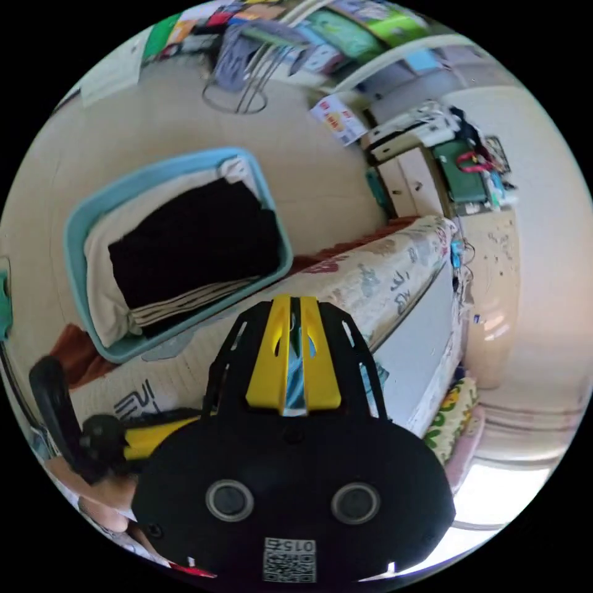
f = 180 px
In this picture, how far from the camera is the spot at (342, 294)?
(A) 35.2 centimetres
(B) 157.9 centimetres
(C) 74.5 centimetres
A
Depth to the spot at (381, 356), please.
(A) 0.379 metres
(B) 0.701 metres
A
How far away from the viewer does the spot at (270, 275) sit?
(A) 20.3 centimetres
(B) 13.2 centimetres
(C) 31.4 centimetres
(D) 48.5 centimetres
D
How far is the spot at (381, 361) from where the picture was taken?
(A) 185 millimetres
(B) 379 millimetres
B
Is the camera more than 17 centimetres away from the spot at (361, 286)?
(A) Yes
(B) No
A
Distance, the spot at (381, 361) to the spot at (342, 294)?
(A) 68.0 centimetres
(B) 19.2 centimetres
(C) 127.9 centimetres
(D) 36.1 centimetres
B
